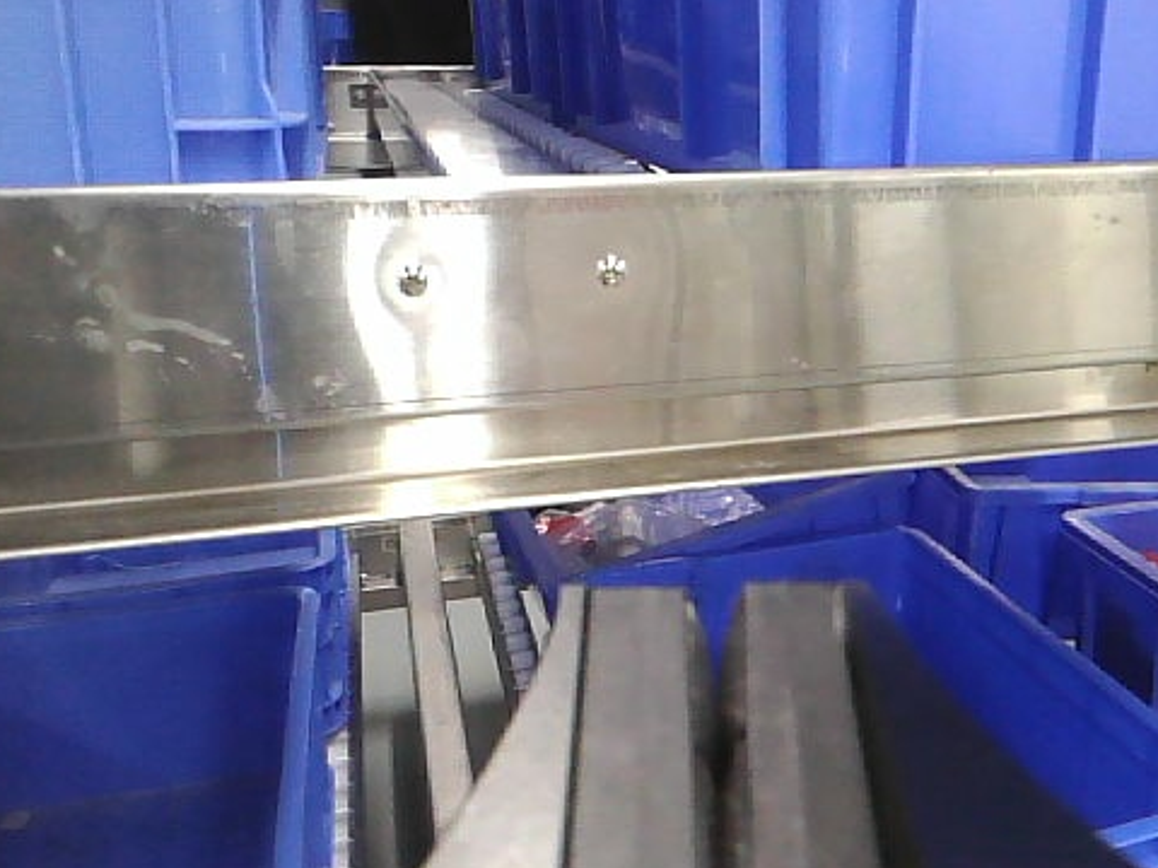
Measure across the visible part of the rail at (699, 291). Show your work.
Real size ~ 9.6 cm
Edge pixels: (696, 178), (705, 479)
Size in the image = sqrt((705 - 696)**2 + (479 - 178)**2) = 301 px
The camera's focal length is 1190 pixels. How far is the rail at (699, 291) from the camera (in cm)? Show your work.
Depth = focal length * real size / size in the image = 1190 * 9.6 / 301 = 38.0 cm
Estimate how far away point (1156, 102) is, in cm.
41.2
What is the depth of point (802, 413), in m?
0.382
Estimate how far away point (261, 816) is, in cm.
88.4
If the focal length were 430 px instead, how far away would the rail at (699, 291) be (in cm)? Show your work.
Depth = focal length * real size / size in the image = 430 * 9.6 / 301 = 13.7 cm
